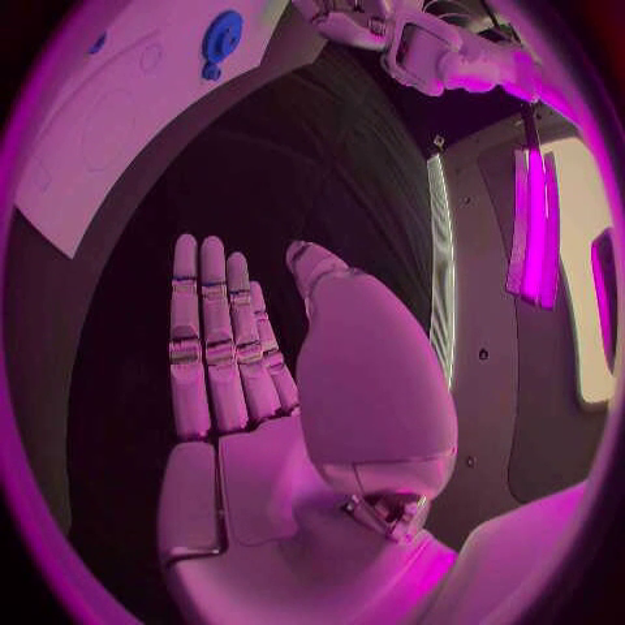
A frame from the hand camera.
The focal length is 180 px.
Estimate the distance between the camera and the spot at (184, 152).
19 centimetres

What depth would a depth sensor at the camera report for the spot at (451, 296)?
143 centimetres

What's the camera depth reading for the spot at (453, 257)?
148 centimetres

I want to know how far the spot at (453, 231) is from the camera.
153 centimetres

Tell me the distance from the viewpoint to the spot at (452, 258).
149 centimetres

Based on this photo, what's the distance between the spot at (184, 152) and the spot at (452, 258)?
222 centimetres

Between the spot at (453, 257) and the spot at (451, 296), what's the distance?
38 centimetres

